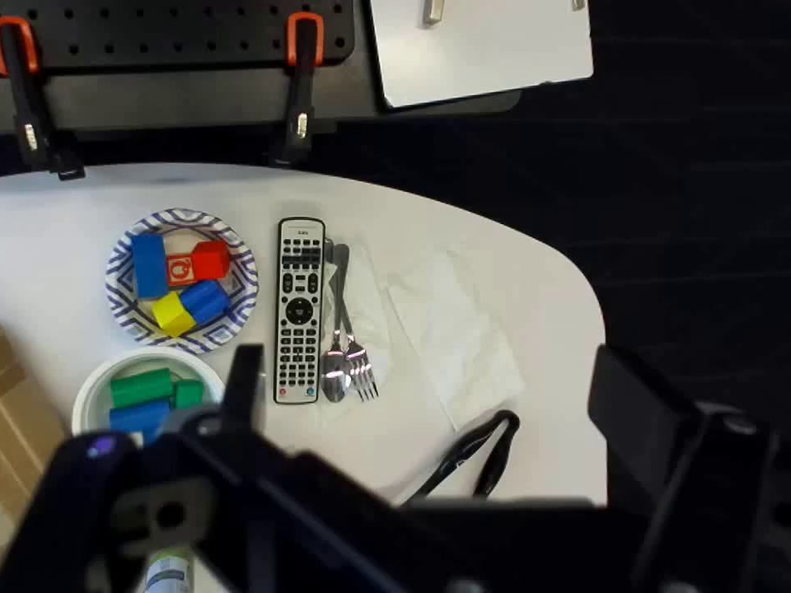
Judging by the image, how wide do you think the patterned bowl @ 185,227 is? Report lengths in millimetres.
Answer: About 152 mm, judging by the image.
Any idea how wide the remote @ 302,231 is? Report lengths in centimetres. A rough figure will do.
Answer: I'd say 5 cm.
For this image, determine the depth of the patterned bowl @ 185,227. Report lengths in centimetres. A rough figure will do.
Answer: 62 cm, roughly.
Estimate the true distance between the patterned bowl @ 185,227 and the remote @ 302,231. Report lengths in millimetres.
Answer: Close to 122 mm.
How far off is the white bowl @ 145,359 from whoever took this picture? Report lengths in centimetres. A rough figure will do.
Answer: It's about 62 cm away.
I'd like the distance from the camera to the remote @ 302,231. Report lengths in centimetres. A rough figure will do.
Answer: Close to 64 cm.
